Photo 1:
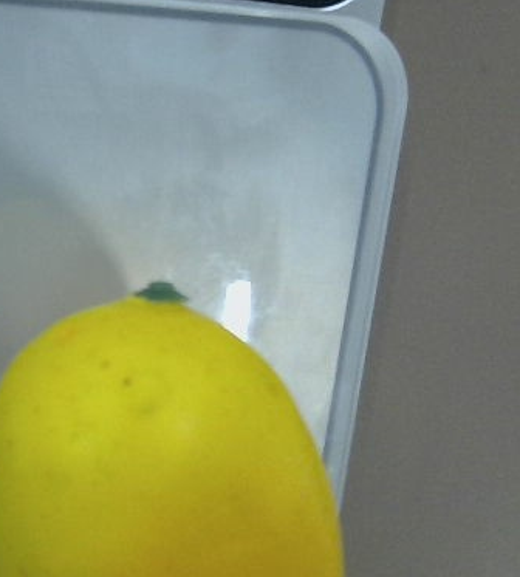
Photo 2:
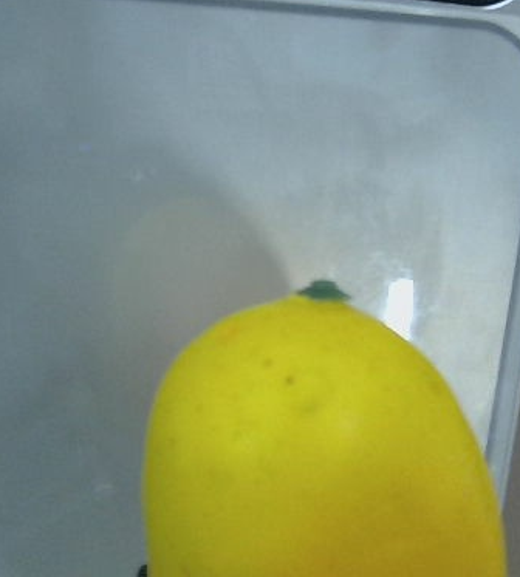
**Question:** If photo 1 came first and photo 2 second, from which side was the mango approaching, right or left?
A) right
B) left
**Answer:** B) left

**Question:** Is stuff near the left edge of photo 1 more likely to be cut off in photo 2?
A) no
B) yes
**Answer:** A) no

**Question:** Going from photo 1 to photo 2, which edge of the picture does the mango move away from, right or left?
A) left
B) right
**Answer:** A) left

